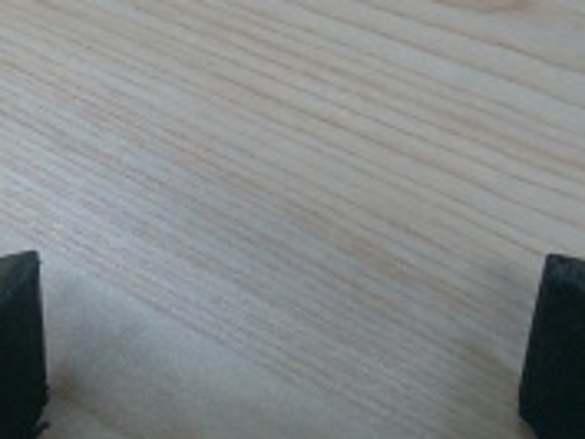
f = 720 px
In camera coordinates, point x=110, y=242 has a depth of 116 mm.
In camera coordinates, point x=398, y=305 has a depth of 114 mm.
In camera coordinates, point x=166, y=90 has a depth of 134 mm.
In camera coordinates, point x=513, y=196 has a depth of 128 mm.
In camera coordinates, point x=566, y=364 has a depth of 85 mm.
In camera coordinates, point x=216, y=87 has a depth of 135 mm.
